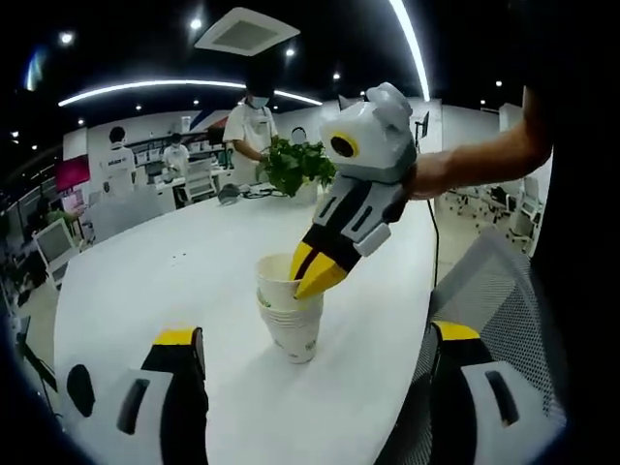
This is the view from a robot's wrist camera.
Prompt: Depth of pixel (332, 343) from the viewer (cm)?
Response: About 26.6 centimetres

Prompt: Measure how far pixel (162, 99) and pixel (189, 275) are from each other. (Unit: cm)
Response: About 529.5 centimetres

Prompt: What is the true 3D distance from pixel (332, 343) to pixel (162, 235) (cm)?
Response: About 74.1 centimetres

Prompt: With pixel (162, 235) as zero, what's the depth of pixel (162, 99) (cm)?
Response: About 238.3 centimetres

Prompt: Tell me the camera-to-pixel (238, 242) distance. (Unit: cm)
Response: About 58.1 centimetres

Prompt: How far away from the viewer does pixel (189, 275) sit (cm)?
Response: About 41.7 centimetres

